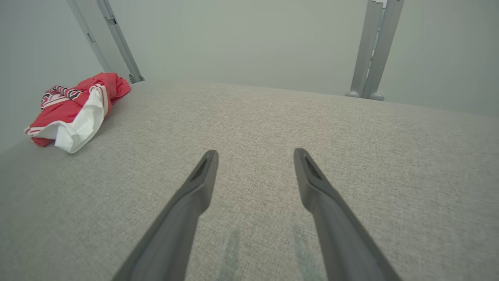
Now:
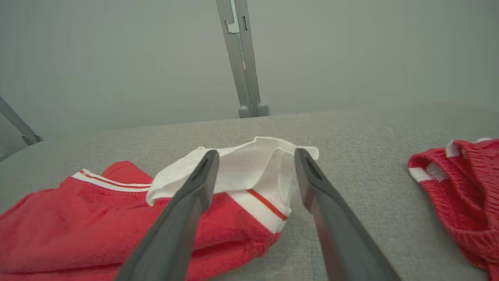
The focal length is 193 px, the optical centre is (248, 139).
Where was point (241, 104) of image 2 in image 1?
[351, 89]
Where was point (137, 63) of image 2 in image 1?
[255, 22]
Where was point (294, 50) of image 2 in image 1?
[454, 35]
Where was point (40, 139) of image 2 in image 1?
[143, 79]
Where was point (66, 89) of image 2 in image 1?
[178, 37]
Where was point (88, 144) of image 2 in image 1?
[209, 90]
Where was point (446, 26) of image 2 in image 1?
out of view
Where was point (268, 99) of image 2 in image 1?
[386, 90]
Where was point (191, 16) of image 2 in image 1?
out of view
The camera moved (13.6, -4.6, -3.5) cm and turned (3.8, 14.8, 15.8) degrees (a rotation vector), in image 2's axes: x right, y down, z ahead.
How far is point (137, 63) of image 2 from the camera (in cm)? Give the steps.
In image 1: (255, 22)
Lens distortion: small
Corrected for the turn = (255, 22) rotated by (-3.8, -14.8, -15.8) degrees = (175, 43)
Shift in x = 175 − 137 = 38 px
Pixels from centre = 175 − 248 = -73 px
Depth = (focal length × move right − pixels from centre × move ahead) ÷ shift = (193 × 13.6 − (-73) × (-3.5)) ÷ 38 = (2624.8 − 255.5) ÷ 38 = 2369.3 ÷ 38 = 62.4 cm
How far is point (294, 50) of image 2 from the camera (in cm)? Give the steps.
In image 1: (454, 35)
Lens distortion: too large to triangulate
Depth by eye ≈ 55.4 cm
